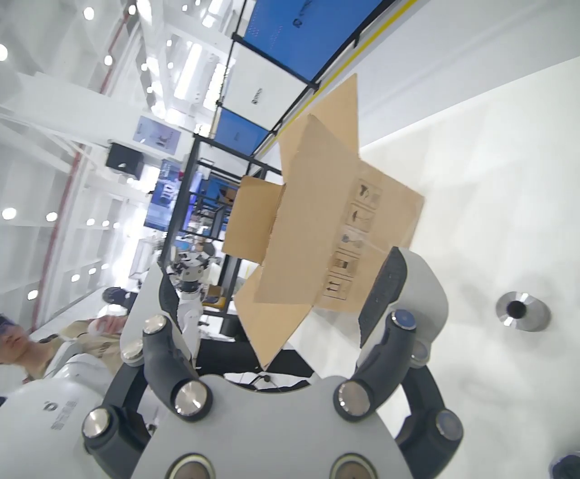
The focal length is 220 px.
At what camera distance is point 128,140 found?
3404 millimetres

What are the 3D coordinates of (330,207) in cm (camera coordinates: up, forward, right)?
(4.8, 30.7, 7.1)

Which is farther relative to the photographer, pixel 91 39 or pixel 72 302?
pixel 72 302

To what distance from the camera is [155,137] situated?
3.53m

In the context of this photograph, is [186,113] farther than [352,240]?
Yes

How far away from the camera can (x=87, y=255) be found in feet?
17.46

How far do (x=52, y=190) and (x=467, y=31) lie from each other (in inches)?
261.36

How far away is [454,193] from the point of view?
1.105ft

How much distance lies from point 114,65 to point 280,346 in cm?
632.1

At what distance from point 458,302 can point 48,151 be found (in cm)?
616.7

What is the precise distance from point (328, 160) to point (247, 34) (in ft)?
9.73

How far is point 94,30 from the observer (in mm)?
3470

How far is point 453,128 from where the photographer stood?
0.36 metres

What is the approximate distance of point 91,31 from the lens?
342.9cm

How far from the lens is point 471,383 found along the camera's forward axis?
10.15 inches

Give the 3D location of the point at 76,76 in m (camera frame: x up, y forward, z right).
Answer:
(3.097, 3.692, -3.730)

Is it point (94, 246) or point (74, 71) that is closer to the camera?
point (74, 71)

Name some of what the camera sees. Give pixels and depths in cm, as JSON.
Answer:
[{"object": "box", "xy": [316, 236], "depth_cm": 30.5}]
